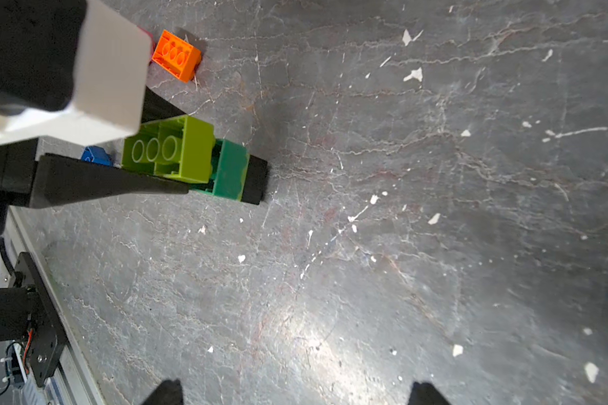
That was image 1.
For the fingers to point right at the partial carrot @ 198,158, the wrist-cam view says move up.
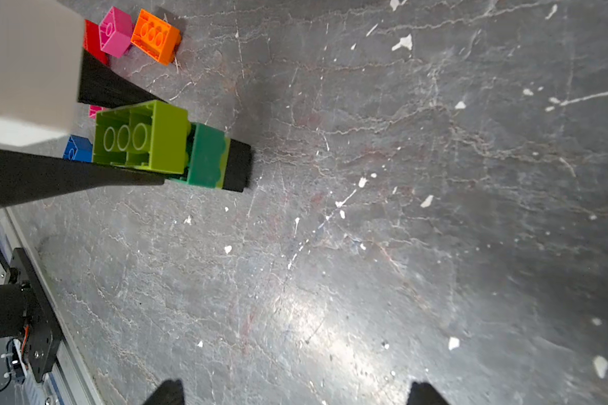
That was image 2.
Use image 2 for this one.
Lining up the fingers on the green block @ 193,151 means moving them 6.3 centimetres to the left and 2.3 centimetres up.
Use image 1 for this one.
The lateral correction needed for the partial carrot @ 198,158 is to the left.
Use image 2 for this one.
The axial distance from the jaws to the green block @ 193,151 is 12.4 centimetres.
